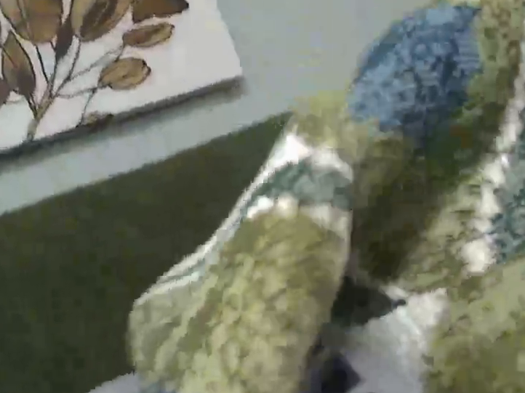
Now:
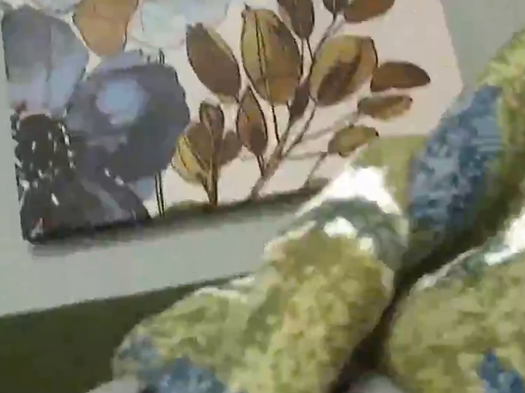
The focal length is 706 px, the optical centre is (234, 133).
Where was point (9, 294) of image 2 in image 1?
out of view
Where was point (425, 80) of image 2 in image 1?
[184, 6]
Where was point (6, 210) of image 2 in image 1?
out of view
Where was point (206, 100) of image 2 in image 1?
out of view
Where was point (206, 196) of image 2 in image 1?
out of view
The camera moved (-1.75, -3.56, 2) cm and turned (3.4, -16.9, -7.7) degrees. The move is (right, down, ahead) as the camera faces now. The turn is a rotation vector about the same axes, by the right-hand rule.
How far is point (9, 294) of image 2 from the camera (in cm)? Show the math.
Same point in image 1: out of view, so can't triangulate
Depth by eye ≈ 89.9 cm
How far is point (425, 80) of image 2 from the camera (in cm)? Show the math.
Same point in image 1: (184, 6)
Lens distortion: small
Without the rotation = (184, 6) rotated by (-3.4, 16.9, 7.7) degrees = (409, 55)
Parallax in y = 55 − 80 = -25 px
Pixels from centre = 55 − 133 = -78 px
Depth = (focal length × move down − pixels from centre × move ahead) ÷ parallax = (706 × (-3.56) − (-78) × 2) ÷ (-25) = (-2513.36 − (-156)) ÷ (-25) = -2357.36 ÷ (-25) = 94.3 cm
